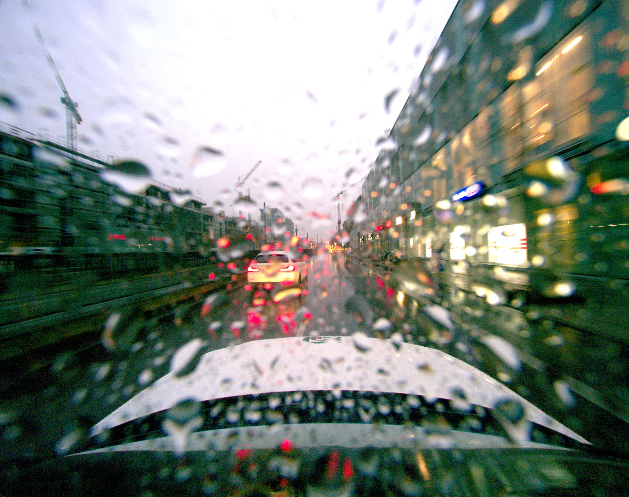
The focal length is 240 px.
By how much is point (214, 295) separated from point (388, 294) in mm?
5764

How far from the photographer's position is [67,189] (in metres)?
46.0

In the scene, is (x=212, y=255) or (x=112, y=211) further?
(x=112, y=211)

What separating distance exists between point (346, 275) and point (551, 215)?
2514 inches

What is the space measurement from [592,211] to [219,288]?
1307 cm

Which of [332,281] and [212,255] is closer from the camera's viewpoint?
[212,255]

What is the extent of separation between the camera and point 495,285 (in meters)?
6.80

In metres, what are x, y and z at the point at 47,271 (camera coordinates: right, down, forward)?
(-3.99, 0.36, 3.46)

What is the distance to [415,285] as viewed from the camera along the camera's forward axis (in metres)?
9.48

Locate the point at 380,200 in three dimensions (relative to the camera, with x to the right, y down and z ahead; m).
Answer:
(10.91, -8.13, 41.48)

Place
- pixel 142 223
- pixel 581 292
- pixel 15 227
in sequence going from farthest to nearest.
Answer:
pixel 142 223, pixel 15 227, pixel 581 292

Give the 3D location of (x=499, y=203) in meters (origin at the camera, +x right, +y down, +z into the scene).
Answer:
(5.84, -1.39, 7.59)

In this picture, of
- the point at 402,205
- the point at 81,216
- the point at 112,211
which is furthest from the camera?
the point at 112,211

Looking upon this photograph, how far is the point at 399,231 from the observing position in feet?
102

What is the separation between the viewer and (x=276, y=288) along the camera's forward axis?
7354 mm

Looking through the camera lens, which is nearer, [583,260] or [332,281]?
[583,260]

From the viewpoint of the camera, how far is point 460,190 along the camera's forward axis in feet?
51.4

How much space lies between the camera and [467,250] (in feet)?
125

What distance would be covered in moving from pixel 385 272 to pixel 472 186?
7.45 metres

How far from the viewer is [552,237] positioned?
9.63 metres

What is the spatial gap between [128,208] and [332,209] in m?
48.3

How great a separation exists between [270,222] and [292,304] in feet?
8.59

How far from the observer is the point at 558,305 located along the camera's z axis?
581 centimetres
